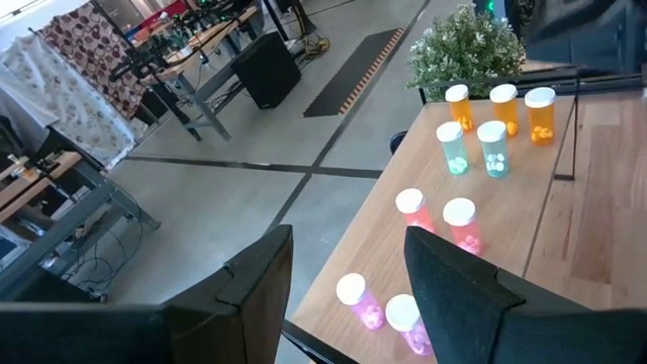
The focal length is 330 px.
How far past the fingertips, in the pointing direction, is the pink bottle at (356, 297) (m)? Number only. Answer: 0.125
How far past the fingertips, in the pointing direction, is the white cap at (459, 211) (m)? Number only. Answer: 0.163
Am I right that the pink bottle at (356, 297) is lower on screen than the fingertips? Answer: yes
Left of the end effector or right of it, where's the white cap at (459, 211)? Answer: right
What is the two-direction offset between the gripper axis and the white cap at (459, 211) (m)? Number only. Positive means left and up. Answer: (-0.106, -0.064)
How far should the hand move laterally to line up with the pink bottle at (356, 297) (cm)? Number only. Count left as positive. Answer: -1.5
